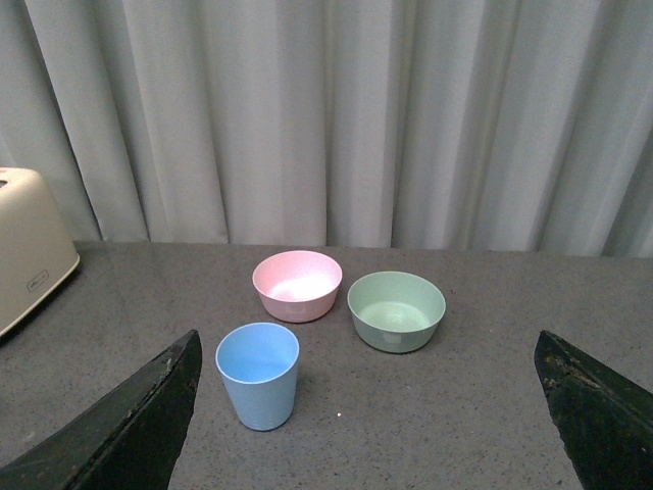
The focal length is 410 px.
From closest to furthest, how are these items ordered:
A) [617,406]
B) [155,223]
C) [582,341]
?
1. [617,406]
2. [582,341]
3. [155,223]

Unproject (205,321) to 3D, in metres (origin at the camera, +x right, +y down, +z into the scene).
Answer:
(-0.161, 0.094, 0.537)

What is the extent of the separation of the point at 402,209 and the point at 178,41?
0.423 m

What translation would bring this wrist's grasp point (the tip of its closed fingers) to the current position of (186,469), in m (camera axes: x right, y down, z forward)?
(-0.134, 0.175, 0.262)

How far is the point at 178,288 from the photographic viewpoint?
60.2cm

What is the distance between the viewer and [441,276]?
630 mm

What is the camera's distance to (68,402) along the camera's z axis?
426 mm

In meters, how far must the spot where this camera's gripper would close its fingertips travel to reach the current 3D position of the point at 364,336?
0.396

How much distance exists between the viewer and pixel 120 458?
6.8 cm

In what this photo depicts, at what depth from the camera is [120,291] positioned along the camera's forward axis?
596 mm

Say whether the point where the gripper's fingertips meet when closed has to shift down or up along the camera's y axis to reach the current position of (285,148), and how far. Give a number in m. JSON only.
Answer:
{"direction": "up", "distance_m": 0.175}

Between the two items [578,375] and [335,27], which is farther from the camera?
[335,27]

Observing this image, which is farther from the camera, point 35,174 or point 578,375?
point 35,174

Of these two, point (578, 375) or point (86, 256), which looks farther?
point (86, 256)

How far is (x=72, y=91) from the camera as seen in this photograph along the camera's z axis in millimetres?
562

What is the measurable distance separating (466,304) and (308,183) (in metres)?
0.300

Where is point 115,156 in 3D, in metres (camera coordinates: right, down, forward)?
(-0.329, -0.145, 0.630)

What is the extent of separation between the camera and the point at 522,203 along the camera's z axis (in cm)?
66.9

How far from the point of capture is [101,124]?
1.956ft

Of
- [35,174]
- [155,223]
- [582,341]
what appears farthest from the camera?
[155,223]

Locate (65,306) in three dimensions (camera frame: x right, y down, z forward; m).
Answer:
(-0.368, 0.080, 0.567)

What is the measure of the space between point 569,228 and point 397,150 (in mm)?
339

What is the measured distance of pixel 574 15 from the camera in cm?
52.0

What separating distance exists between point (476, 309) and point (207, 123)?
18.79 inches

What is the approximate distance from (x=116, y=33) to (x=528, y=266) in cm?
70.4

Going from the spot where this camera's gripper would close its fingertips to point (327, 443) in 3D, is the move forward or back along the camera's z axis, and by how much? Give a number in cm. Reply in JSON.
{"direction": "forward", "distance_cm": 28.2}

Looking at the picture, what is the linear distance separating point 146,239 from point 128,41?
325mm
